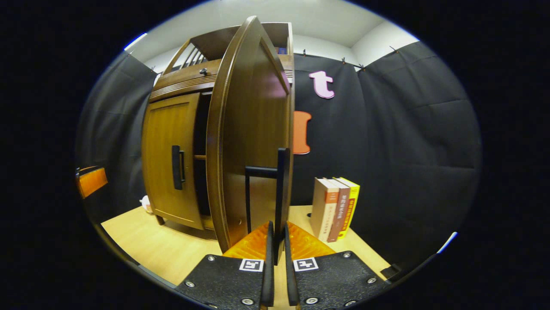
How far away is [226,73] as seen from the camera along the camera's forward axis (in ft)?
0.342

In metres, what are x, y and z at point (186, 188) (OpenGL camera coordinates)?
(-0.296, -0.114, -0.374)

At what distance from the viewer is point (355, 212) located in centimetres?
90.9

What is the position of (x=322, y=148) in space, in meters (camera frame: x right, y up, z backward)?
(0.328, 0.079, -0.927)

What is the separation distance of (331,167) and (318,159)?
12.4 centimetres

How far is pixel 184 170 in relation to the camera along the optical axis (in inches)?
14.56

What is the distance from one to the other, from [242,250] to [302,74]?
1.195 m

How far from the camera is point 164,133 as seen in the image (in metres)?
0.361

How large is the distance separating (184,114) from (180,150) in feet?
0.434

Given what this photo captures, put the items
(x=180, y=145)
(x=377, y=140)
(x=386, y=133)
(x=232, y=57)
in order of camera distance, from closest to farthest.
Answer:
(x=232, y=57), (x=180, y=145), (x=386, y=133), (x=377, y=140)

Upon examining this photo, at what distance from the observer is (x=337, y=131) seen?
2.991 ft

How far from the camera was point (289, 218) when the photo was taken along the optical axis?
0.727 metres

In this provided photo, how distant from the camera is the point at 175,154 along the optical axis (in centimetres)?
32.7

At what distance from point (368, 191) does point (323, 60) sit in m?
1.321

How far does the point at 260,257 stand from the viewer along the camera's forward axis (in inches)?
2.83

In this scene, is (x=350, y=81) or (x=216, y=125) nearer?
(x=216, y=125)

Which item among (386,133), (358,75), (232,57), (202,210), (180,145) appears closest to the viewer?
(232,57)

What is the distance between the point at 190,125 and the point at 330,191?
0.527 m

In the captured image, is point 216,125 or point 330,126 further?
point 330,126

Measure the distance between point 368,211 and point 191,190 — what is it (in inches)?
43.94

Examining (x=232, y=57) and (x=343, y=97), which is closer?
(x=232, y=57)

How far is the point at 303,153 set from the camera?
934mm

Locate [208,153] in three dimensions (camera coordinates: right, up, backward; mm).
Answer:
(-59, 5, -109)
